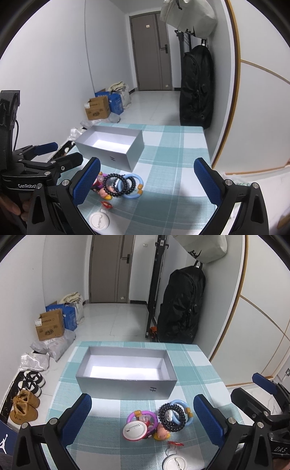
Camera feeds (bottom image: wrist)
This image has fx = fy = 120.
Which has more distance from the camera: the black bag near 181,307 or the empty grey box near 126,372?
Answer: black bag
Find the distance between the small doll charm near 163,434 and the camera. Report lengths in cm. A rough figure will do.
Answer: 16
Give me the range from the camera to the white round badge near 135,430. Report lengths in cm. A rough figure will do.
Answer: 16
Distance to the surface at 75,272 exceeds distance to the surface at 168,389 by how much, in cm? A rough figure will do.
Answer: 121
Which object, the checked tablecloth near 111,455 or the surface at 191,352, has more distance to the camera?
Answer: surface at 191,352
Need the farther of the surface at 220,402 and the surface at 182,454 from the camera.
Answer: surface at 220,402
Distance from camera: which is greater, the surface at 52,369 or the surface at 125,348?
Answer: surface at 52,369
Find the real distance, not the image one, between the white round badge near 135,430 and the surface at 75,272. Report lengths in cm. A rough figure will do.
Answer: 225
